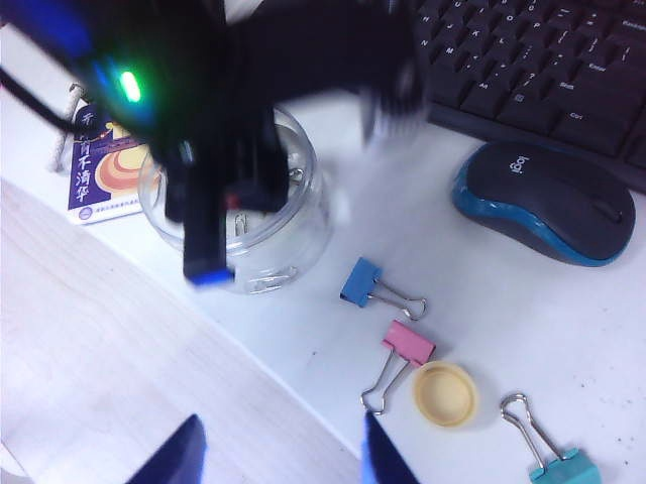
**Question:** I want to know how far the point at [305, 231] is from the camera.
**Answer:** From where the picture was taken, the point at [305, 231] is about 28.3 centimetres away.

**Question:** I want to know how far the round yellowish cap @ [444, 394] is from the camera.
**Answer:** From where the picture was taken, the round yellowish cap @ [444, 394] is about 23.6 centimetres away.

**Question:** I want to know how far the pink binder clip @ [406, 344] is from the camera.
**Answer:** From where the picture was taken, the pink binder clip @ [406, 344] is about 24.7 centimetres away.

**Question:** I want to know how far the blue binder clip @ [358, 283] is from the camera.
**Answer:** From where the picture was taken, the blue binder clip @ [358, 283] is about 26.7 centimetres away.

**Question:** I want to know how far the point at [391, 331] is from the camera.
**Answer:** From where the picture was taken, the point at [391, 331] is about 25.2 centimetres away.

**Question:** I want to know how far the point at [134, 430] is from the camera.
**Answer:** From where the picture was taken, the point at [134, 430] is about 31.9 centimetres away.

